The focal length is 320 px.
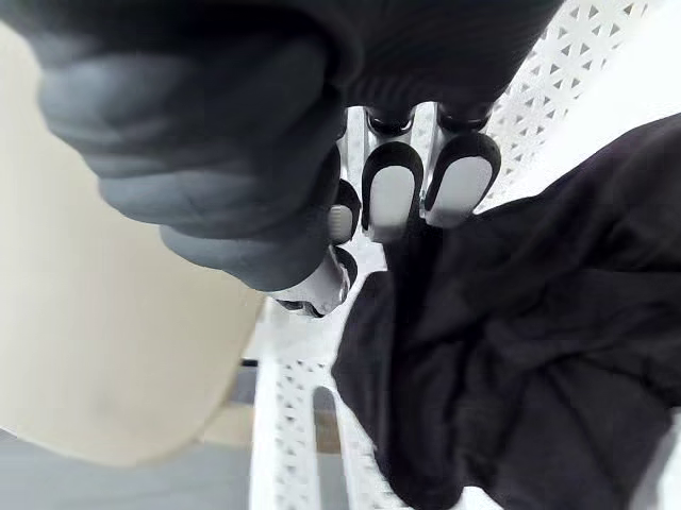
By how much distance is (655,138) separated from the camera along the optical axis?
4.63 inches

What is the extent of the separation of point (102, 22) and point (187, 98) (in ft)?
0.037

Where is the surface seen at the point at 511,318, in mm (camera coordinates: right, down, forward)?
(86, 25, 153)

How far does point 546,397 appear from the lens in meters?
0.145

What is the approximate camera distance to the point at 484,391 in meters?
0.147

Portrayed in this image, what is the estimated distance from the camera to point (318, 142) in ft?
0.200

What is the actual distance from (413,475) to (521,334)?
0.274ft

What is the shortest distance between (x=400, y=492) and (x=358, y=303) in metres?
0.090

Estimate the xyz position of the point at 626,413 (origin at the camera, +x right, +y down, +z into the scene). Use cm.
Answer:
(12.4, 6.3, 13.4)

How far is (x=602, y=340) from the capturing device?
14.1 centimetres

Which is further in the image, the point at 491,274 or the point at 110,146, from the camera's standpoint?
the point at 491,274

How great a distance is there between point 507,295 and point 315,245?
108 mm

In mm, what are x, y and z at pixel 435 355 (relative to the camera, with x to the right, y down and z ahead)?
(49, 42, 153)

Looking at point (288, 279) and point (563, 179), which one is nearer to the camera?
point (288, 279)

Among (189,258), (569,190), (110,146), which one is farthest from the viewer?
(569,190)

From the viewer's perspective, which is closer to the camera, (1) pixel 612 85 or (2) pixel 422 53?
(2) pixel 422 53

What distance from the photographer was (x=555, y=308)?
148mm

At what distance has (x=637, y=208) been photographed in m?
0.125

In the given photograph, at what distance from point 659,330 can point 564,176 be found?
0.075 metres

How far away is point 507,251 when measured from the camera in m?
0.147

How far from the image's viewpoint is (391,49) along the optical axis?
0.061 metres

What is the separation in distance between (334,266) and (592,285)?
120 millimetres

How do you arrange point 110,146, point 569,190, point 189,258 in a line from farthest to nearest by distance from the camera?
point 569,190, point 189,258, point 110,146
